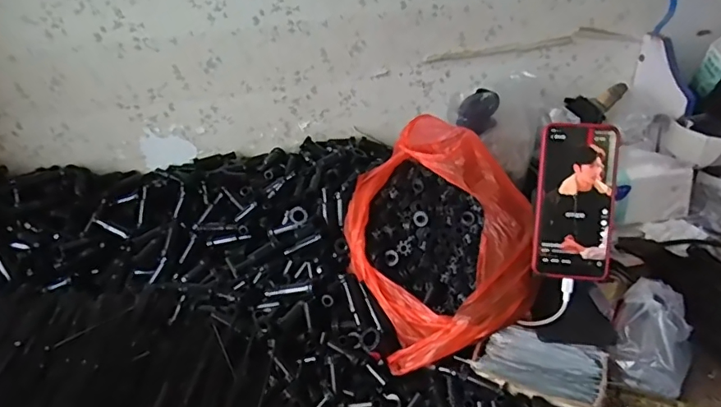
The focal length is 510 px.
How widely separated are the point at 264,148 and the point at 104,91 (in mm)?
252

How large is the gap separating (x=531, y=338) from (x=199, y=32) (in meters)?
0.610

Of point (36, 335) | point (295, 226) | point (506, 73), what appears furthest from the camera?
point (506, 73)

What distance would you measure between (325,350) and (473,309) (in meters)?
0.162

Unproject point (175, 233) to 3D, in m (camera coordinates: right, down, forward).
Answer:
(-0.267, 0.044, 0.730)

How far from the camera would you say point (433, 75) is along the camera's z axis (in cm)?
84.3

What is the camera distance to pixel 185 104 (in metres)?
0.791

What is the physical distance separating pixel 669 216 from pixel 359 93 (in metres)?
0.513

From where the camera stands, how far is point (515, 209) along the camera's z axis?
1.960ft

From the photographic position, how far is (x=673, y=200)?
2.479 feet

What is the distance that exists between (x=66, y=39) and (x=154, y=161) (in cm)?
21.1

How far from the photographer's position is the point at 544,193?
1.777 ft

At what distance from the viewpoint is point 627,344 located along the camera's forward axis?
1.745ft

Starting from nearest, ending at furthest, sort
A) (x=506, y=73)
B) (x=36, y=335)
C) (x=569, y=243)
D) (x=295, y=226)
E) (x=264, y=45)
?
(x=36, y=335) → (x=569, y=243) → (x=295, y=226) → (x=264, y=45) → (x=506, y=73)

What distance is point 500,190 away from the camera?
596 mm

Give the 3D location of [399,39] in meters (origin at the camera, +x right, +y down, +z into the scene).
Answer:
(0.061, -0.258, 0.800)

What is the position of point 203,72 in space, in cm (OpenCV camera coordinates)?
(-24.0, -19.9, 77.2)

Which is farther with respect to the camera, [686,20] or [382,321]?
[686,20]

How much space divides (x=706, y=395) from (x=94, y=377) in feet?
2.016

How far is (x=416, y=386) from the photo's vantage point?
0.528 m

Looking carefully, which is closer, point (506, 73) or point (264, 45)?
point (264, 45)

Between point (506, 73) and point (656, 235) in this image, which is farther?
point (506, 73)

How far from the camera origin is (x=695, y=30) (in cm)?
88.3
